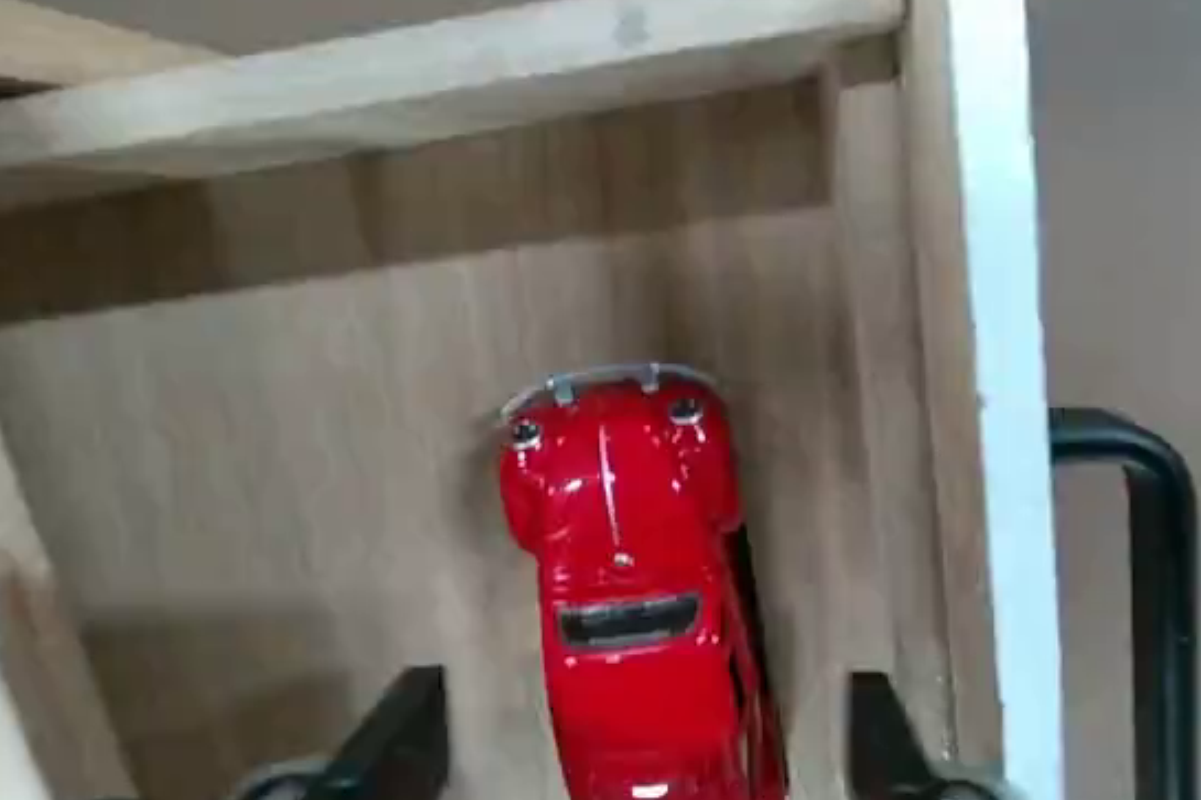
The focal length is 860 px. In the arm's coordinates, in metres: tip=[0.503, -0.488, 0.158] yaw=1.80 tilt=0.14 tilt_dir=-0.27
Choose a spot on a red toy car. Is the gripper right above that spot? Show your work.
Red toy car: at (640, 640)
Where the gripper would land: (652, 697)
Error right in the image ~ -0.001 m
Error up in the image ~ 0.013 m
Image right, in the arm's axes = (cos(yaw), sin(yaw)) = (cos(1.80), sin(1.80)) = (-0.227, 0.974)
Image up, in the arm's axes = (-sin(yaw), cos(yaw)) = (-0.974, -0.227)
Move = error right * image right + error up * image up = -0.001 * (-0.227, 0.974) + 0.013 * (-0.974, -0.227) = (-0.012, -0.004) m
New position = tip + move = (0.503, -0.488) + (-0.012, -0.004) = (0.491, -0.492) m
Distance to move = sqrt((-0.012)**2 + (-0.004)**2) = 0.013 m
Lined up (within 0.02 m)? 0.013 < 0.02, so yes
